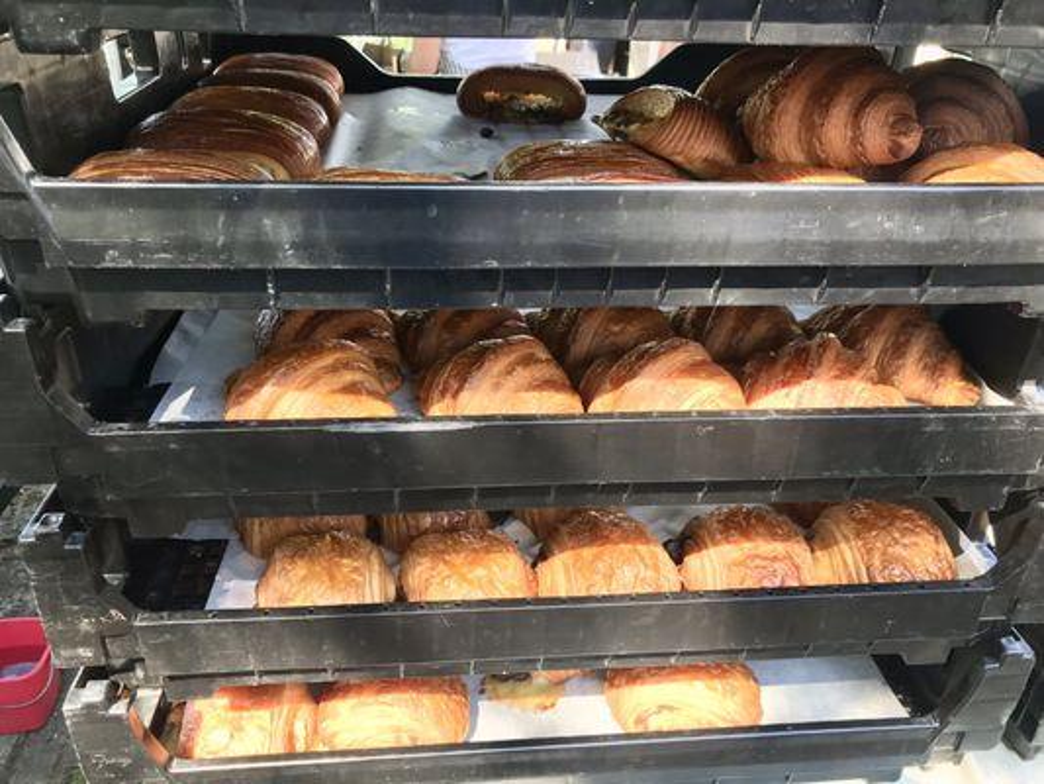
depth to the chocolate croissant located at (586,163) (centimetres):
94.1
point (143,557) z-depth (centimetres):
93.8
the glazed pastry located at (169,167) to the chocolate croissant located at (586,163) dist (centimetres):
30.3
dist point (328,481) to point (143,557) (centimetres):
21.2
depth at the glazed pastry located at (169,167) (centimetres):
83.7
